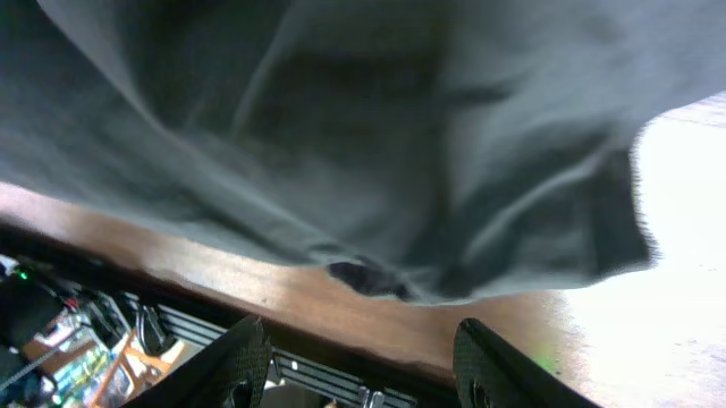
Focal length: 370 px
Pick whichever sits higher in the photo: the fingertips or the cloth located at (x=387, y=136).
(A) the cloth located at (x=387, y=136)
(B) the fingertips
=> (A)
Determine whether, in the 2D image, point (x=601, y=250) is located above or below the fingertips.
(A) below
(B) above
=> (B)
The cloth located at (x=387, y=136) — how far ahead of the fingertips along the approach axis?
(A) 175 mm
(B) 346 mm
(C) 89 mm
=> (C)
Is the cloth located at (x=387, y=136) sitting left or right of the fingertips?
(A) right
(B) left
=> (A)
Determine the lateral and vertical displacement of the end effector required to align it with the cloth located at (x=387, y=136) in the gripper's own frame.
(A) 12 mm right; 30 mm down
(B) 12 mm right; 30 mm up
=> (B)
